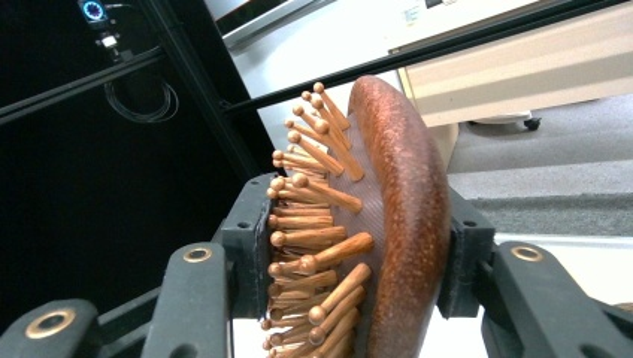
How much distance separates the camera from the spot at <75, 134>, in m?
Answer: 1.100
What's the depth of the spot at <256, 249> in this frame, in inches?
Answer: 3.2
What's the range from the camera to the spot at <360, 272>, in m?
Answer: 0.082
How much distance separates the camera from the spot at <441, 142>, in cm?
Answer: 153.9
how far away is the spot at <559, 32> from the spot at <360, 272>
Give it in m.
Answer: 1.245
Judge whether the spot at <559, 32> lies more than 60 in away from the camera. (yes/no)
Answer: No.
